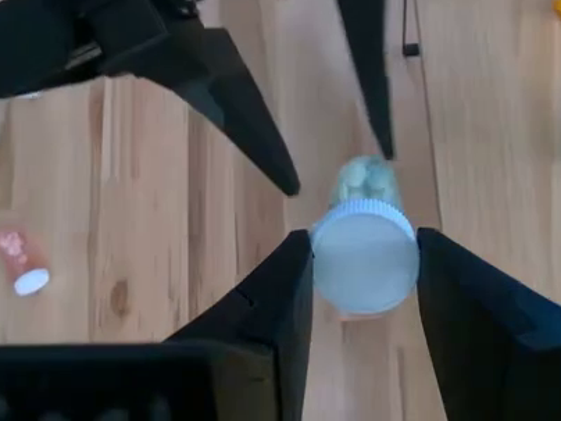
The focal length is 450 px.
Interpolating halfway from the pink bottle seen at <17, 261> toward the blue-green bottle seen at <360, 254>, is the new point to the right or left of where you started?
right
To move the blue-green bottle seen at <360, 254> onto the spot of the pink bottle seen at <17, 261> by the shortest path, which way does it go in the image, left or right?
left
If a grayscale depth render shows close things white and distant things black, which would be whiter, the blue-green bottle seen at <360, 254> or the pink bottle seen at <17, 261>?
the blue-green bottle
